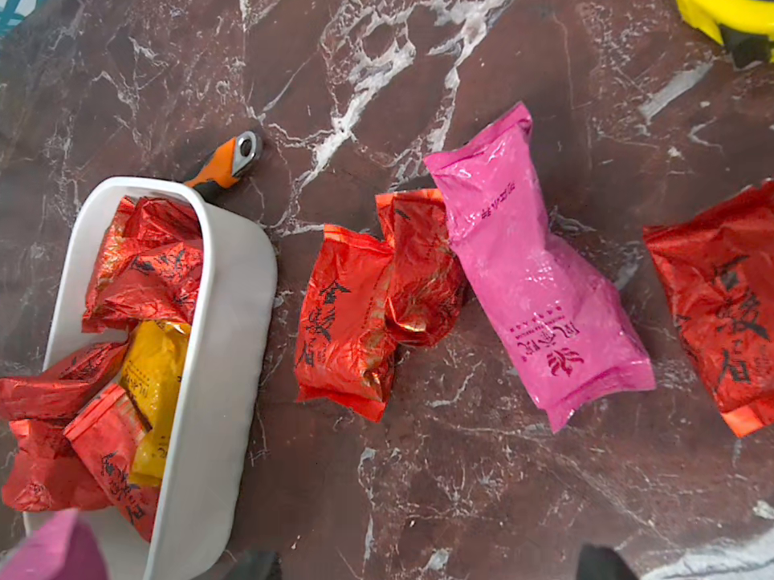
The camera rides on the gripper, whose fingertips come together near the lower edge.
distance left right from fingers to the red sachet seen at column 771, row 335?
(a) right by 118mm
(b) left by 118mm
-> (a)
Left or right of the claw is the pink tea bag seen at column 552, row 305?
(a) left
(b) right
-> (b)
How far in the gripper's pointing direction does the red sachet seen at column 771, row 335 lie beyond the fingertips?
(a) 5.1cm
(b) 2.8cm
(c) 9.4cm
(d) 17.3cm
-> (c)
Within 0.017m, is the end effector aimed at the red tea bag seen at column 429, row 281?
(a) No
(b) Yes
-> (a)
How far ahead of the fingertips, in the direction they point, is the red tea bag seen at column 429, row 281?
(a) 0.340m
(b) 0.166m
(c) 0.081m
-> (b)
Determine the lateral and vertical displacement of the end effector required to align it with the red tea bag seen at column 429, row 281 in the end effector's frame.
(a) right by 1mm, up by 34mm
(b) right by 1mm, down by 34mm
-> (b)
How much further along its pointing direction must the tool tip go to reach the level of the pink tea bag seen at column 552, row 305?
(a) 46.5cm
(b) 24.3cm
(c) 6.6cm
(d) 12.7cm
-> (d)
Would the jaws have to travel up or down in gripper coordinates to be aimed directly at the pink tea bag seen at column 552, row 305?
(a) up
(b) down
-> (b)
